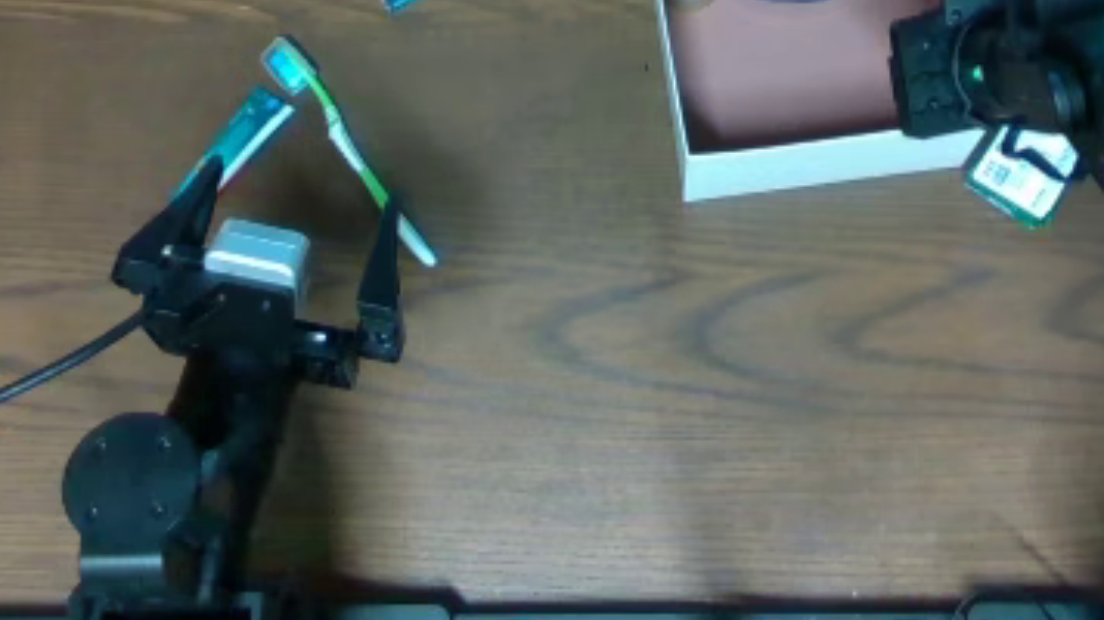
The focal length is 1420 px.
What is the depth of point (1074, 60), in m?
0.58
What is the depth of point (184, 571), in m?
0.61
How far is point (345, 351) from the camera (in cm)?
69.2
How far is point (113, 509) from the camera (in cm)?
58.7
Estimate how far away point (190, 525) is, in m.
0.60
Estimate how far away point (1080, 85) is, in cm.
57.9
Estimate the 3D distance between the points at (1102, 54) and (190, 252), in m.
0.47
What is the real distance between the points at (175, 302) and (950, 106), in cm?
40.6
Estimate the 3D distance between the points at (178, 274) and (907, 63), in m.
0.38
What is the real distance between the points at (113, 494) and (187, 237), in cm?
18.5
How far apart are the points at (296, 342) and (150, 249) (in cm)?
8.6
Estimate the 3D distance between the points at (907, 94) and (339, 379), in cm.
32.9
